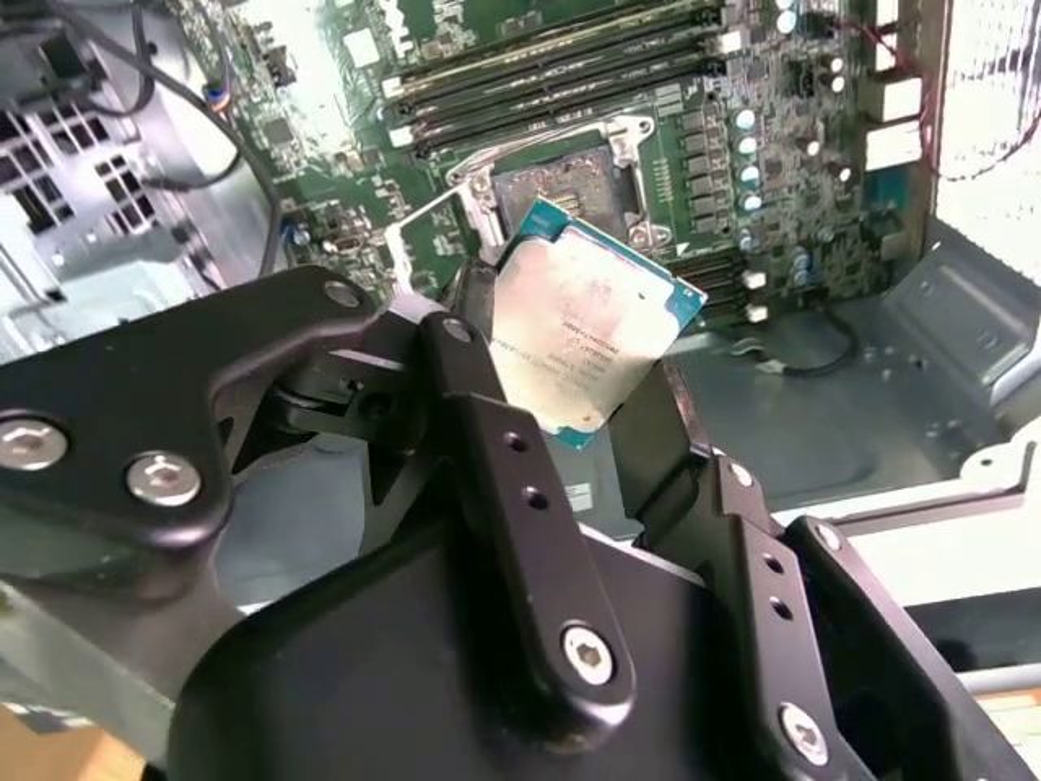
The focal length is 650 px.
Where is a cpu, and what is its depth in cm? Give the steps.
Position in the image: (594, 316)
Edge pixels: (494, 282), (644, 373)
Size in the image = sqrt((644 - 494)^2 + (373 - 282)^2) = 175 px
True size ≈ 4.3 cm
Depth = focal length * true size / size in the image = 650 * 4.3 / 175 = 16.0 cm
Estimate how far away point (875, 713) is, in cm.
9.2
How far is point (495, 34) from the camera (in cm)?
28.3
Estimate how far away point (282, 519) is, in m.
0.328
